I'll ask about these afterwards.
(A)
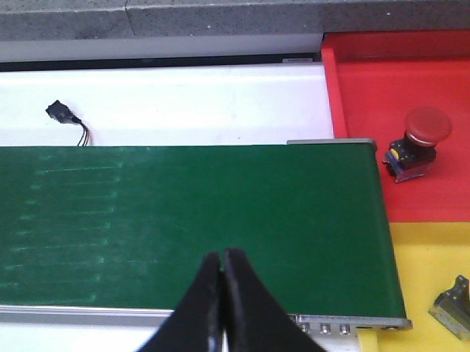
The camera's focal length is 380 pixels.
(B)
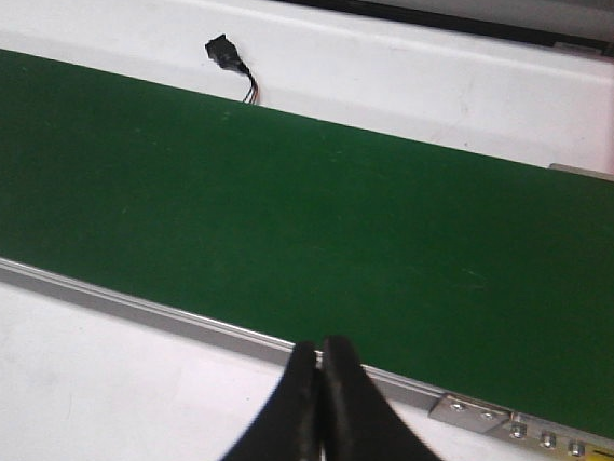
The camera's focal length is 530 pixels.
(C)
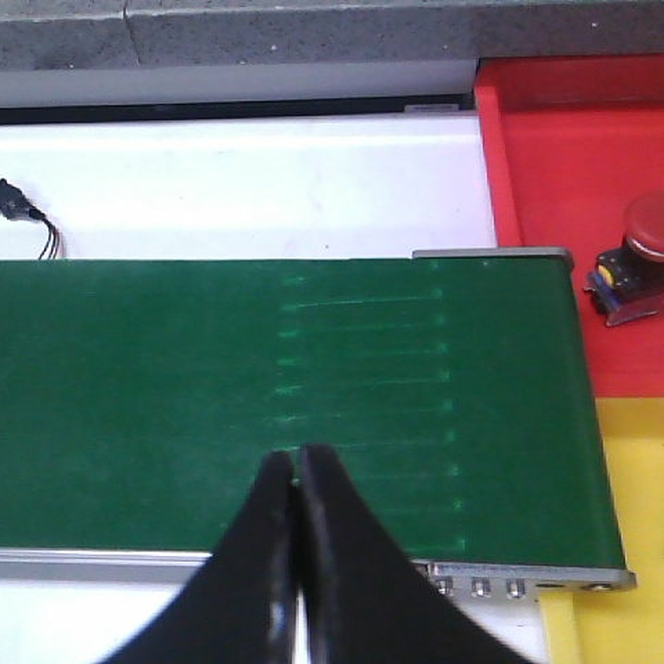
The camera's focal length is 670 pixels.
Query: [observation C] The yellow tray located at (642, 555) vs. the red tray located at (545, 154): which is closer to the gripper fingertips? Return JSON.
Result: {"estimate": "yellow tray"}
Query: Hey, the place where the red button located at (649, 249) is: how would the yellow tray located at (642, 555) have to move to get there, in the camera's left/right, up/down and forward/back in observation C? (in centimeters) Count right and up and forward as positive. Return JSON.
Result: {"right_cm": 1, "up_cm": 14, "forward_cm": 1}
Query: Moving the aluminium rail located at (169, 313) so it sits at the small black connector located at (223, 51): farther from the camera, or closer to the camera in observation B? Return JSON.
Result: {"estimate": "farther"}
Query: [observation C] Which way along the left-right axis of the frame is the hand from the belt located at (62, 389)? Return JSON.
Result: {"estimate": "right"}
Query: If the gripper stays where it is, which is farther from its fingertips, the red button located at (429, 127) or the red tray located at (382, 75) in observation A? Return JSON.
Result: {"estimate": "red tray"}
